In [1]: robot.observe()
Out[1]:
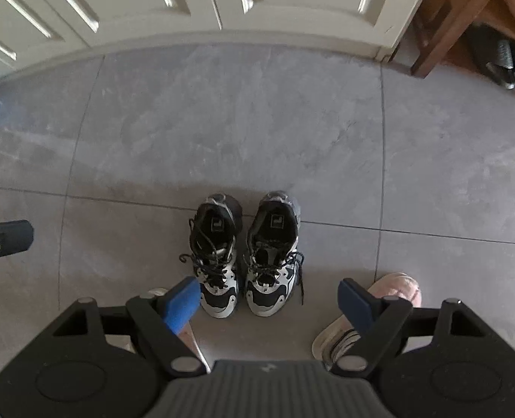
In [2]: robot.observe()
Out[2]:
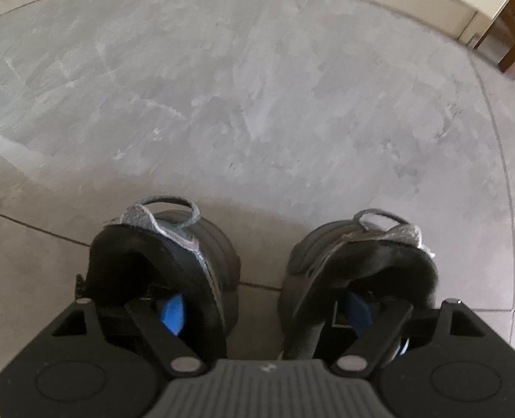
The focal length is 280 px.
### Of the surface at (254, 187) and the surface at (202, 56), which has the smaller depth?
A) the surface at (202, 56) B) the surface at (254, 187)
B

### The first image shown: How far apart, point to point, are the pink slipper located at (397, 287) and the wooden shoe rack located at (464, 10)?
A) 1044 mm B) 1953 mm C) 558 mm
C

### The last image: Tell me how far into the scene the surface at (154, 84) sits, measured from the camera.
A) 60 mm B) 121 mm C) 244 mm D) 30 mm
C

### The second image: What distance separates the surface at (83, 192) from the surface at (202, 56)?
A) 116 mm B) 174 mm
B

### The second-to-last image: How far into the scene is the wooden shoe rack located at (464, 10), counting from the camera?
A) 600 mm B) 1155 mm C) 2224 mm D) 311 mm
D

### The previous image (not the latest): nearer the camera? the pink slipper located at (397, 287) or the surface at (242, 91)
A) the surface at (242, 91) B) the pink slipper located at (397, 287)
B

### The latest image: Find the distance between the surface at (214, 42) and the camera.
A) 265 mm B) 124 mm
A

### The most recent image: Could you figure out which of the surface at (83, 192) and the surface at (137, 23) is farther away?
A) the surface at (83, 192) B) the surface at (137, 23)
B

